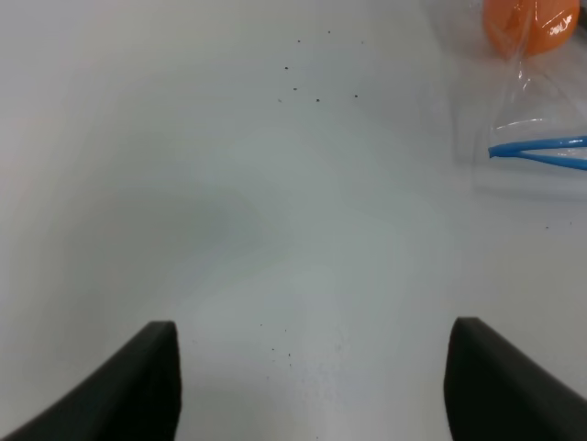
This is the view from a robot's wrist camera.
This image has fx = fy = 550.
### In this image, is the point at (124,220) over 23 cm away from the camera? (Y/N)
Y.

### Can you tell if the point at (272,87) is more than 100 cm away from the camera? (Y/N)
N.

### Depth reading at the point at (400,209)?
42.7 cm.

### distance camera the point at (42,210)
41.1 cm.

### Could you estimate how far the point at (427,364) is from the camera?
36.6 cm.

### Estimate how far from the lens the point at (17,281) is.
38.3 cm.

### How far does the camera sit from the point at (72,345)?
36.2 cm.

